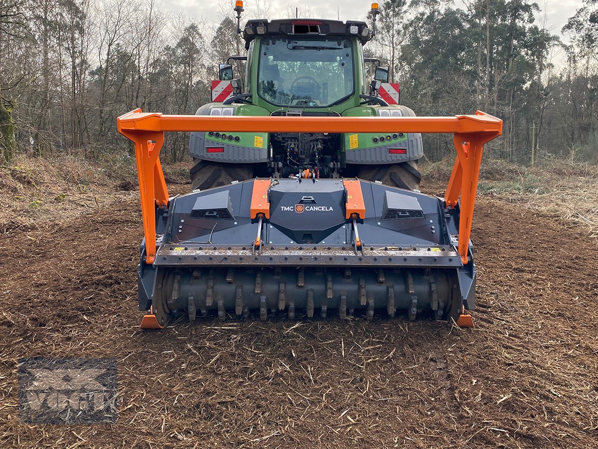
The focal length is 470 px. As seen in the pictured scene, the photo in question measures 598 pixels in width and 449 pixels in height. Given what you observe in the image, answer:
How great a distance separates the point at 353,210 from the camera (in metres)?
3.45

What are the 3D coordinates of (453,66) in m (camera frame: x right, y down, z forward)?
(8.51, -8.70, 25.89)

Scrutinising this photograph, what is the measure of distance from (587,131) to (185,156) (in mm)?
22474

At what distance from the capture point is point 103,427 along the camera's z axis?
234cm

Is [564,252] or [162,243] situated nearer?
[162,243]

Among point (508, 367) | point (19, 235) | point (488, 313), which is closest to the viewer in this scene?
point (508, 367)

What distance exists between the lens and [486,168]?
16.3 meters

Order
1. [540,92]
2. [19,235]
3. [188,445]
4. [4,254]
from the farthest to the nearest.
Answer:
[540,92] → [19,235] → [4,254] → [188,445]

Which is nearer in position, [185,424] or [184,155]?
[185,424]

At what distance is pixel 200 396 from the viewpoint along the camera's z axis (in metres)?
2.58

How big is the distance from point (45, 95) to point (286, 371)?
51.1 ft

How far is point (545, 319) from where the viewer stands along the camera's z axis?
375cm

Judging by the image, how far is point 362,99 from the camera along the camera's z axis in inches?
207

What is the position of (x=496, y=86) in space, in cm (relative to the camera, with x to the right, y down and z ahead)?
(914, -641, 2177)

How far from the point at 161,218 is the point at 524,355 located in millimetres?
2722

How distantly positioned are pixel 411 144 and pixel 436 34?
25.2 m

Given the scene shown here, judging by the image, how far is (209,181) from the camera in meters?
4.62

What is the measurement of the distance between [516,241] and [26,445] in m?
6.12

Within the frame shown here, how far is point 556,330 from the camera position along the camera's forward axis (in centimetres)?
354

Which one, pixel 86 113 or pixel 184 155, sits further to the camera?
pixel 184 155

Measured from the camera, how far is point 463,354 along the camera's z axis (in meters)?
3.04

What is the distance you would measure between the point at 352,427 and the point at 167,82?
66.3 ft

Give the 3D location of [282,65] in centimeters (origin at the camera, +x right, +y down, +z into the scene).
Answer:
(-18, -174, 514)
